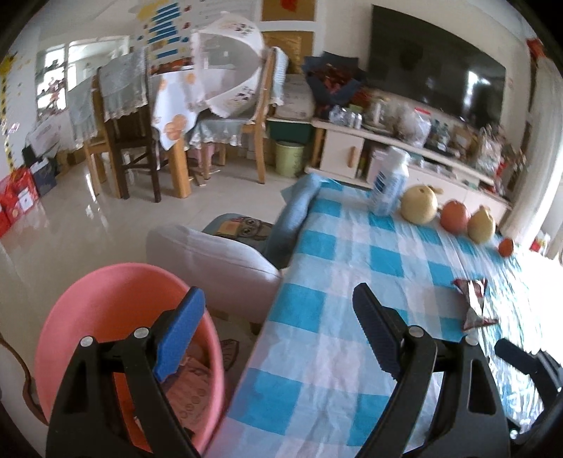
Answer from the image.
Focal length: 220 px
### between the surface at (154,119) and the surface at (373,356) which is further from camera
the surface at (154,119)

### what depth is the television at (432,77) at
Measure in millimetres. A rough figure will do.
927 mm

### Give me the range from the camera to the surface at (292,230). Measure in millimetres. A rough figure will do.
350 mm

### How far is the television at (432,77) located from the surface at (458,196)? Measure in millimetres. A rough figure will do.
876 mm

### I want to know how far the surface at (328,264) is from the camera. Measure in millimetres. A rough figure will do.
284 mm

### Camera distance of the surface at (391,282)? Measure in millimetres. A rough figure will do.
261 mm

### Looking at this photo, what's the depth of the surface at (182,76)? Measure in millimetres. A rough figure will do.
823 mm

### i need the depth for the surface at (458,196)
Measure in millimetres. A rough figure will do.
1123 mm

